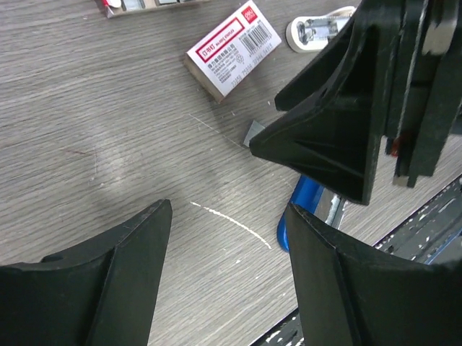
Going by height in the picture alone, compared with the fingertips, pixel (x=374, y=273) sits lower.
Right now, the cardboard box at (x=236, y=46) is 0.12 m from the gripper tips.
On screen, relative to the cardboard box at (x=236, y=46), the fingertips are lower.
